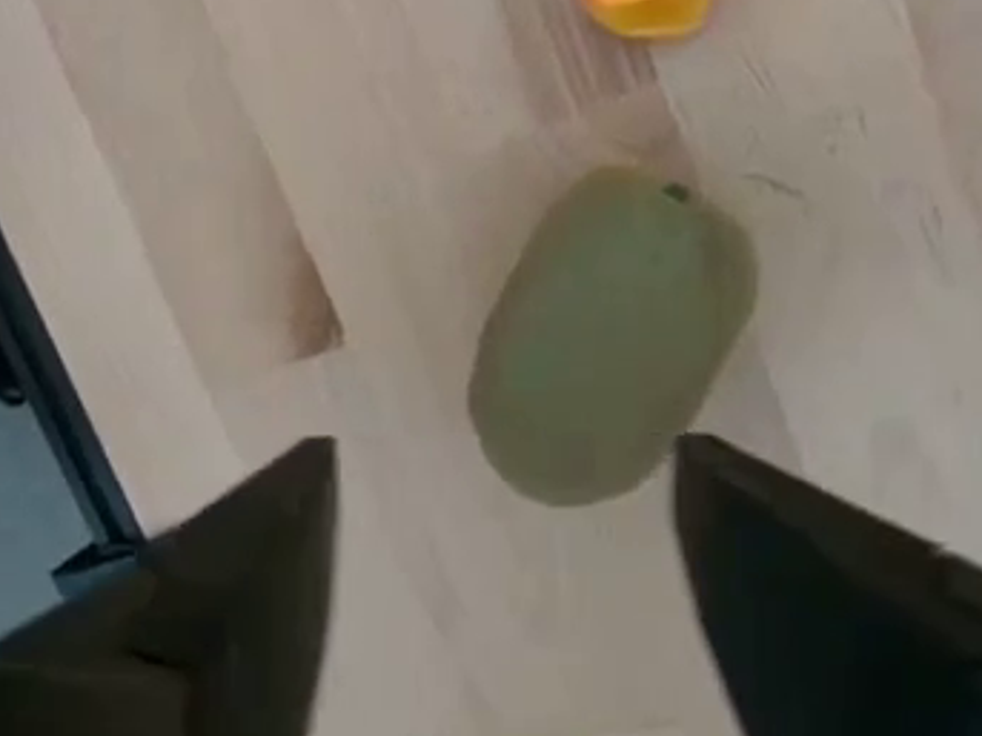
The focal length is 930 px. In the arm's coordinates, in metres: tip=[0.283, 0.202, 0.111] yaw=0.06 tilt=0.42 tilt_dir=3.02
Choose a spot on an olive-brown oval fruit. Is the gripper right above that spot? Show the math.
Olive-brown oval fruit: pixel (622, 310)
Where the gripper would land: (613, 330)
Offset right in the image ≈ 0.001 m
Offset up in the image ≈ 0.004 m
Image right, in the arm's axes = (cos(yaw), sin(yaw)) = (cos(0.06), sin(0.06)) = (0.998, 0.060)
Image up, in the arm's axes = (-sin(yaw), cos(yaw)) = (-0.060, 0.998)
Move = offset right × image right + offset up × image up = 0.001 × (0.998, 0.060) + 0.004 × (-0.060, 0.998) = (0.001, 0.004) m
Target = tip + move = (0.283, 0.202) + (0.001, 0.004) = (0.284, 0.206) m
Distance to move = √(0.001² + 0.004²) = 0.004 m
Lined up (within 0.02 m)? 0.004 < 0.02, so yes
